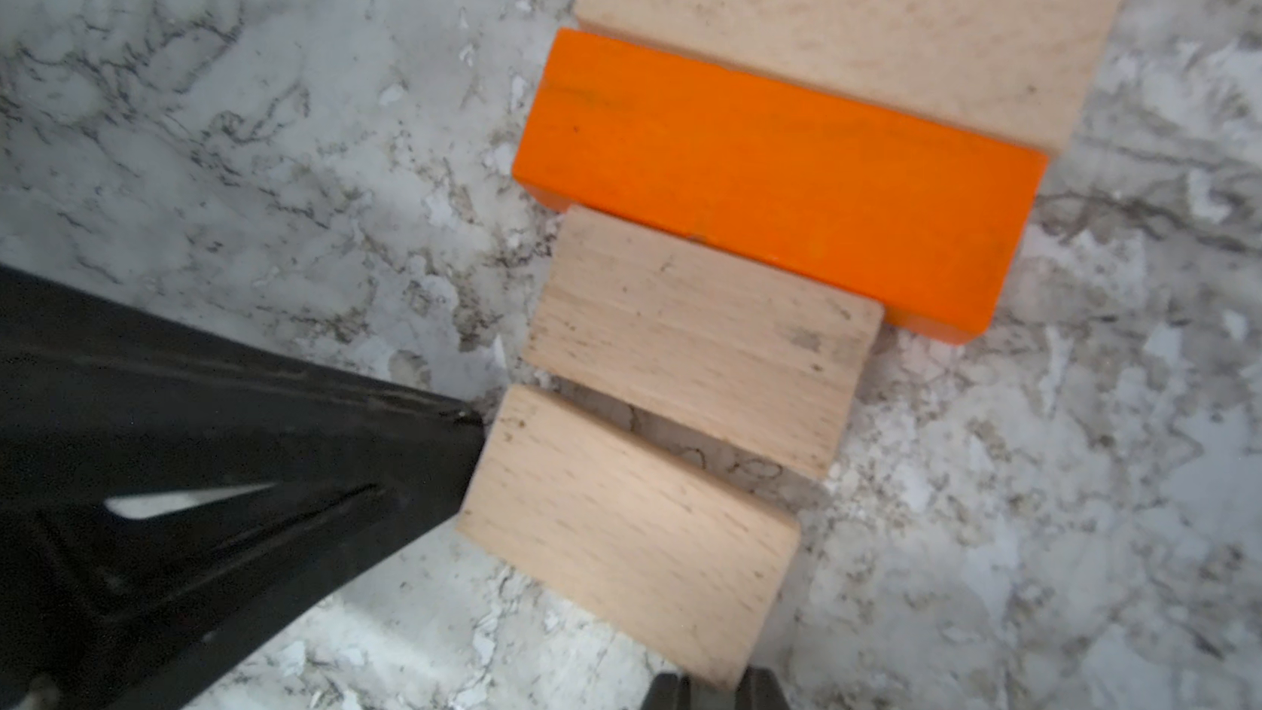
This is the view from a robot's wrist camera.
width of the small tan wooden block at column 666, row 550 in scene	0.030 metres
